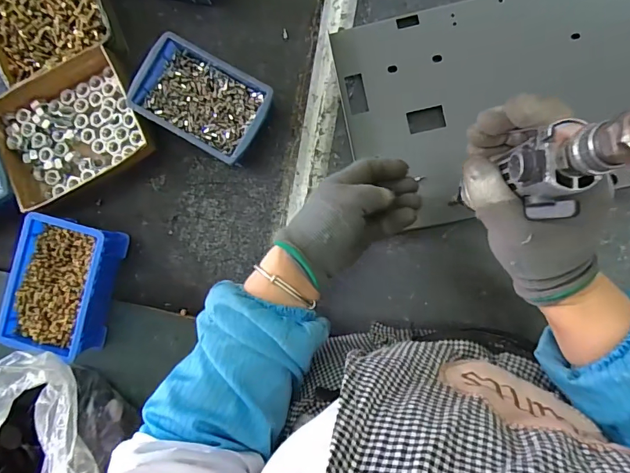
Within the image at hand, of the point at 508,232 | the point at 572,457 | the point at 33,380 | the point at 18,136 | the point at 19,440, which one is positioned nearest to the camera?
the point at 572,457

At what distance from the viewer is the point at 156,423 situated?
0.33m

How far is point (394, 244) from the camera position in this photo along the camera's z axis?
1.549ft

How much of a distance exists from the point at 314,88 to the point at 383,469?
417 millimetres

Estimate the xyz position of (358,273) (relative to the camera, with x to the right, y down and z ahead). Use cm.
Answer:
(5.0, 4.1, 47.6)

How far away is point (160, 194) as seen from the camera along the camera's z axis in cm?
50.5

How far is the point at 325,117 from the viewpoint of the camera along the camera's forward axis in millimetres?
490

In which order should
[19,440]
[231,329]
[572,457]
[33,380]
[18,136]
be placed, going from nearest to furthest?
[572,457]
[231,329]
[33,380]
[19,440]
[18,136]

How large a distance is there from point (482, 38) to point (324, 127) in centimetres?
20.1

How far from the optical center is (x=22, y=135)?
0.50m

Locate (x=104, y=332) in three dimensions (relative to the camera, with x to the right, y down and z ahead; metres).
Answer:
(-0.245, 0.112, 0.499)

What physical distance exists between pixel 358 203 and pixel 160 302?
0.28 metres

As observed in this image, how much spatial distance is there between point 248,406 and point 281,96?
0.34 metres

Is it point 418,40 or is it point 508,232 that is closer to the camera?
point 508,232

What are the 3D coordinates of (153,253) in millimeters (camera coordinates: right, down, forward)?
(-192, 19, 505)

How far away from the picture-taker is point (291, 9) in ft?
1.66

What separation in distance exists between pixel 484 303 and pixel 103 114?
491mm

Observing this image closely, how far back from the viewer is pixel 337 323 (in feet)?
1.56

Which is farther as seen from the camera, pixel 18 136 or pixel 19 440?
pixel 18 136

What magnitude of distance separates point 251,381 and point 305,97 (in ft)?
1.07

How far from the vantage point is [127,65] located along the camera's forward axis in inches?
20.10

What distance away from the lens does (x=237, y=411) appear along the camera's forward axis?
0.33 meters

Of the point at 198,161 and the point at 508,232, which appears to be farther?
the point at 198,161
